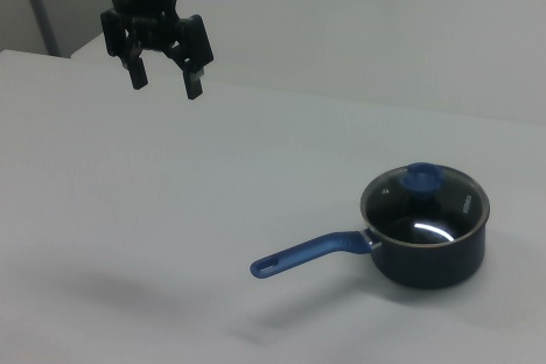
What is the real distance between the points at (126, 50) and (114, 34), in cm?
2.9
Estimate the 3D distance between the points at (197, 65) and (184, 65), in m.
0.021
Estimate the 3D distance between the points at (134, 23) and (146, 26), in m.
0.019
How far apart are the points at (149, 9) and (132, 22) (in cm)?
5.6
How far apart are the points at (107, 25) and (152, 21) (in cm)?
7.8
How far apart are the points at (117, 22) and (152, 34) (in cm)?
7.3
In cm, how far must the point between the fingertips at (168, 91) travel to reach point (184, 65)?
7.1
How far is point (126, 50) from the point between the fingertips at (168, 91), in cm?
7.2
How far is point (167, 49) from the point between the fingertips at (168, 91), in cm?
7.8
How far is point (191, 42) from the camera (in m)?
0.812
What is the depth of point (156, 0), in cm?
80.6
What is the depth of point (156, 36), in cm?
83.1
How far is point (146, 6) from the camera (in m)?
0.804
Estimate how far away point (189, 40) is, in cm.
81.3
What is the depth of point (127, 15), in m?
0.812
